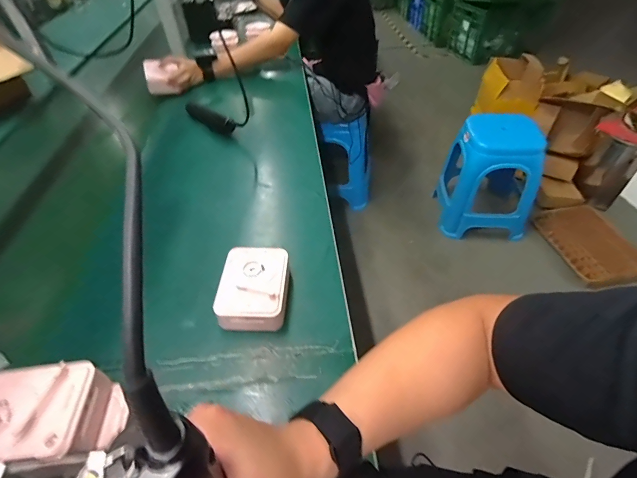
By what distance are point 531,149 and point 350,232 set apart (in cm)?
79.8

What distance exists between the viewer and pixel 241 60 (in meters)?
1.07

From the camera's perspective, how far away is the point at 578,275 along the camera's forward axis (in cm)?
135.6

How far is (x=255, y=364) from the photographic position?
0.47m

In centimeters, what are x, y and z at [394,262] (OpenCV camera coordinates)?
(33.1, 10.3, 148.3)

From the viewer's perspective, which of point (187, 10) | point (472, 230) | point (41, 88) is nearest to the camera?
point (41, 88)

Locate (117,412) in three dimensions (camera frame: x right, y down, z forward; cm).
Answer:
(-23.3, 20.1, 39.7)

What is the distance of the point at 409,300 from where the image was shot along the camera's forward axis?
1375 millimetres

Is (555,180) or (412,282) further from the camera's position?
(555,180)

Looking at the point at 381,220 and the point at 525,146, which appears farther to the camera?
the point at 381,220

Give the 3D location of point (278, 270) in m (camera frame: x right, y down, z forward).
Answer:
(-0.062, 0.049, 0.535)

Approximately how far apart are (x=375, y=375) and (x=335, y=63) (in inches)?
49.76

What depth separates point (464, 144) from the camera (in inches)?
56.87

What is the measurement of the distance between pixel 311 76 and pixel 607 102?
1.57 metres

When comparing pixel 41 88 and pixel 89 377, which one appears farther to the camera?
pixel 41 88

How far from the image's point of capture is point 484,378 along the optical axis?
0.30 metres

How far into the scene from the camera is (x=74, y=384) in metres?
0.37

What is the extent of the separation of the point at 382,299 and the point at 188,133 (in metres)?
0.95

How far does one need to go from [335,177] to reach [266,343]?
1.30 metres

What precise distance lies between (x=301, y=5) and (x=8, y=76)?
2.971ft

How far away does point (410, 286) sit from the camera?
1411mm

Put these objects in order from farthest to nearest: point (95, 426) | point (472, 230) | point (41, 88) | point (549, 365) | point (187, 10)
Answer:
point (472, 230) → point (187, 10) → point (41, 88) → point (95, 426) → point (549, 365)

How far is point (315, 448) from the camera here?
0.24 metres
